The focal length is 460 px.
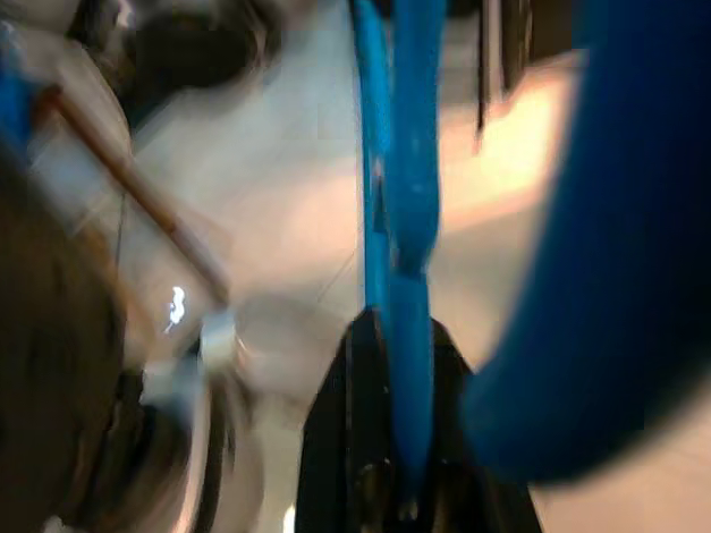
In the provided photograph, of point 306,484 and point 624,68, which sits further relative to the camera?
point 306,484

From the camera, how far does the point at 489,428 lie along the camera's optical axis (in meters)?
0.073

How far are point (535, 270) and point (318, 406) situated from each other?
0.042 meters

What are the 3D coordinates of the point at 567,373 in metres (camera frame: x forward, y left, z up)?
(0.048, -0.022, -0.011)

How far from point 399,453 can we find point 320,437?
0.015 metres

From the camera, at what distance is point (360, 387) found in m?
0.068

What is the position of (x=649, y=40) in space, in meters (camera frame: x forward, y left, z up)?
(0.042, -0.027, 0.021)

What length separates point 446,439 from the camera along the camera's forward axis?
2.46 inches

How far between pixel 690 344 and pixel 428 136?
3.9cm

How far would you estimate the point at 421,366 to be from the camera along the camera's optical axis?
0.067 metres

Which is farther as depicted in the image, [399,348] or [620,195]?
[399,348]

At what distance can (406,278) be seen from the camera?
0.205ft

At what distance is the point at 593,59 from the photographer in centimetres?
4.4

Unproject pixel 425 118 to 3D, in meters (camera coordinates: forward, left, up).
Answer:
(0.061, -0.009, 0.020)

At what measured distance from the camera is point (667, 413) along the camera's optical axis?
0.165 feet

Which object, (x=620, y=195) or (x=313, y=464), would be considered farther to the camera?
(x=313, y=464)

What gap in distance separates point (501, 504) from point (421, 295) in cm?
3.2

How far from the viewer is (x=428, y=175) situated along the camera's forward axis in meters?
0.071

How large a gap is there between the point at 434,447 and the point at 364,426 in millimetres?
10

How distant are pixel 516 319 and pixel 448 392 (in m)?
0.024

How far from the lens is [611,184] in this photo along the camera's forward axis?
1.73 inches
